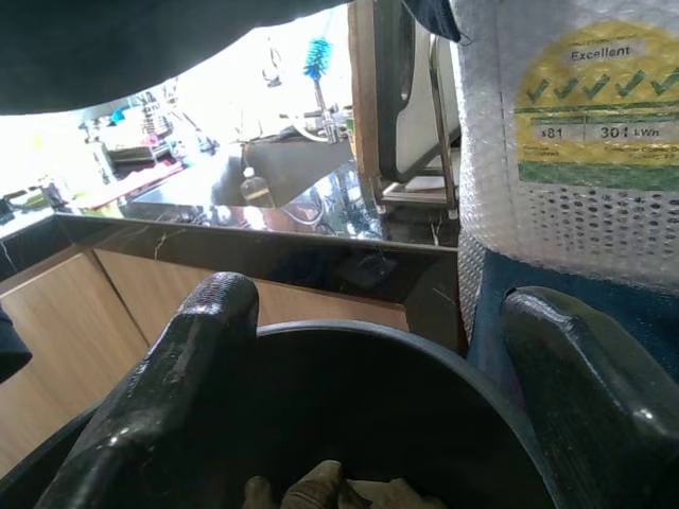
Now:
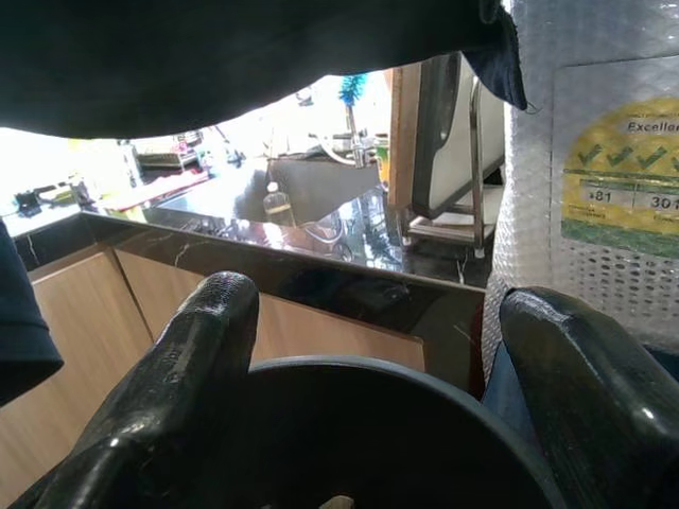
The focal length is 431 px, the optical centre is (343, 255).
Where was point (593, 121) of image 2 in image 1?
[537, 55]
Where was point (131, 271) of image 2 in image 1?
[112, 269]
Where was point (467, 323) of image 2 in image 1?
[446, 286]
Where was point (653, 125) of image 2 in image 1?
[594, 52]
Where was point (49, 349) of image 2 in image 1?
[13, 342]
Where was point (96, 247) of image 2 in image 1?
[74, 248]
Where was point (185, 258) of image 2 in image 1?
[164, 249]
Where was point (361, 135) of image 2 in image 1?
[331, 111]
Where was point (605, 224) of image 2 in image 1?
[559, 161]
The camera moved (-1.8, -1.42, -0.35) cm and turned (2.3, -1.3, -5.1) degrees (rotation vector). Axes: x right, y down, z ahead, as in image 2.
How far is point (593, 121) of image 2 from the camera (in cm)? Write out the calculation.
Same point in image 1: (537, 55)
Lens distortion: small
Without the rotation = (537, 55) rotated by (-2.3, 1.3, 5.1) degrees = (562, 92)
Parallax in x = 562 - 593 = -31 px
Pixels from centre = 562 - 343 = 219 px
Depth = (focal length * move right - pixels from centre * move ahead) / parallax = (431 * (-1.8) - 219 * (-0.35)) / (-31) = (-775.8 - (-76.65)) / (-31) = -699.15 / (-31) = 22.6 cm
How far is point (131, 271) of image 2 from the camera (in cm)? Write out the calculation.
Same point in image 1: (112, 269)
Lens distortion: small
Without the rotation = (112, 269) rotated by (-2.3, 1.3, 5.1) degrees = (123, 266)
Parallax in x = 123 - 131 = -8 px, too small to triangulate
Depth by eye ~ 109.0 cm
